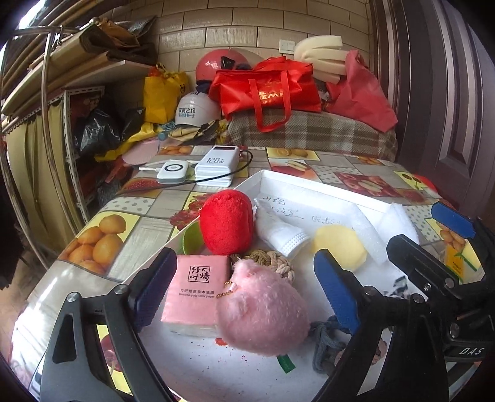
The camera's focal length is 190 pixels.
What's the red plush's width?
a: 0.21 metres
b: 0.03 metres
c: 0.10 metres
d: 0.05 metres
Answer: d: 0.05 metres
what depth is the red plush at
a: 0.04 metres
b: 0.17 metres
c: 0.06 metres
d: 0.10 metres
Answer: b: 0.17 metres
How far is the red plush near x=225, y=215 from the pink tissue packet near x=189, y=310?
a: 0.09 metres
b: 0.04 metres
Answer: a: 0.09 metres
